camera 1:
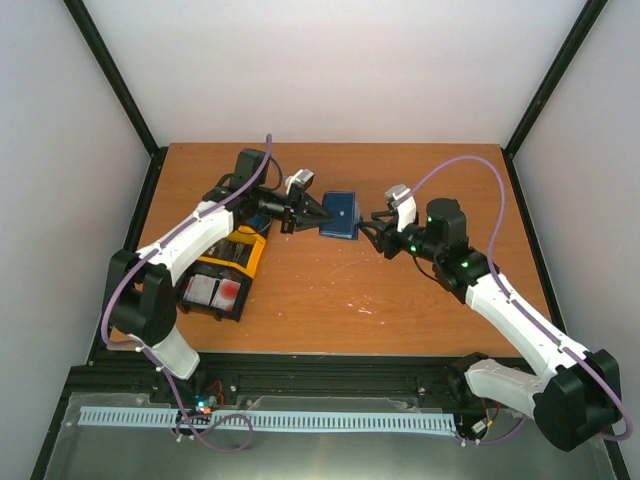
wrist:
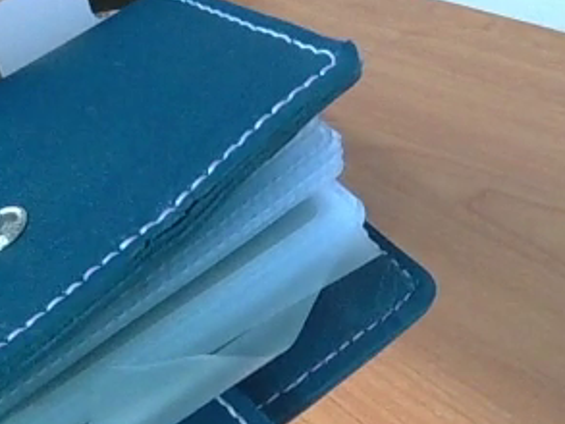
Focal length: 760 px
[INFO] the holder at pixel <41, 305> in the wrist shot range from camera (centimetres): 9
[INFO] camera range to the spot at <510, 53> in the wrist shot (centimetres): 62
